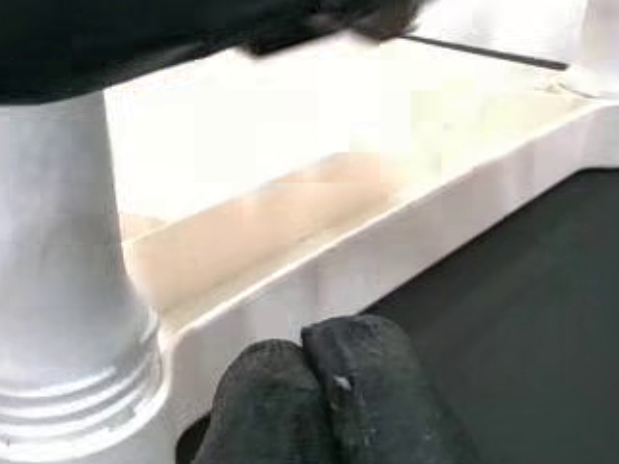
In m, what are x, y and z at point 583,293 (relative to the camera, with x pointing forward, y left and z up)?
(0.303, -0.103, -0.024)

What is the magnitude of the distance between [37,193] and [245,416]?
95 millimetres

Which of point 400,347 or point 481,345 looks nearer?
point 400,347

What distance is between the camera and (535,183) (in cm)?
36.9

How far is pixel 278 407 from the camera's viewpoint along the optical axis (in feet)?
0.236

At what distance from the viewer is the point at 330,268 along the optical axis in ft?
0.820

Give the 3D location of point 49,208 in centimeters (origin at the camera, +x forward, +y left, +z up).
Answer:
(15.3, 5.1, 0.4)

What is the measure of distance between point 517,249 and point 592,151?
0.337 feet

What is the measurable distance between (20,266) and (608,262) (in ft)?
0.802

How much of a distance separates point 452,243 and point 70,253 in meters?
0.193

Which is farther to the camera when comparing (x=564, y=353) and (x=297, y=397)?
(x=564, y=353)

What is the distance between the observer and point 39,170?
149mm

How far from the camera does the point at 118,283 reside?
17.4 cm

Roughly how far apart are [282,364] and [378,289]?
0.203 m

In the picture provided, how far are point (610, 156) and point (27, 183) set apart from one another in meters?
0.328

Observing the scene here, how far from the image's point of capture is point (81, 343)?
0.168 m

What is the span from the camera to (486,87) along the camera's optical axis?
0.465 metres

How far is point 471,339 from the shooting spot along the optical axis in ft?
0.904

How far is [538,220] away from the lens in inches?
14.01

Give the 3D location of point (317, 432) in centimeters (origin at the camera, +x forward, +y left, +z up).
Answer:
(7.0, -0.1, -1.8)
